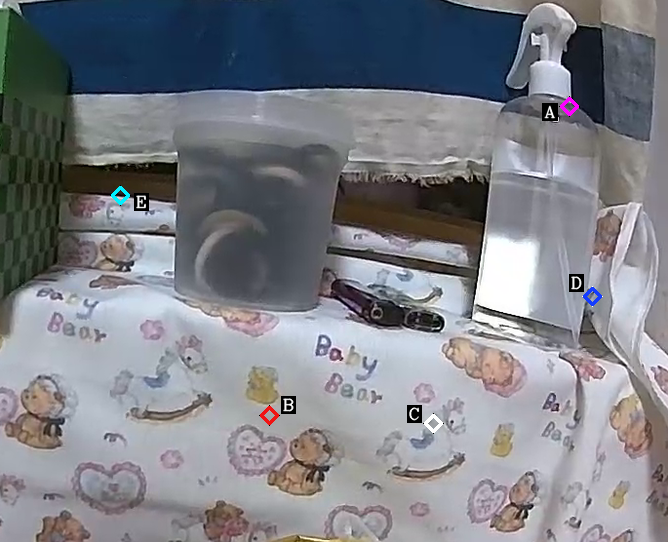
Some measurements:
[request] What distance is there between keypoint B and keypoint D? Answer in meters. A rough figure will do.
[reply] 0.21m
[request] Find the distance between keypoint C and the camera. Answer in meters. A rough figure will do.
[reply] 0.29m
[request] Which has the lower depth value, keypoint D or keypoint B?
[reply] keypoint B
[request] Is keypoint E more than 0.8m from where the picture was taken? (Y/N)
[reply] N
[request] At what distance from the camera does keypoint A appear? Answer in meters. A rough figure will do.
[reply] 0.34m
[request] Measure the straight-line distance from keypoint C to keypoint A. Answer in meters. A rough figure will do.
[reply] 0.21m
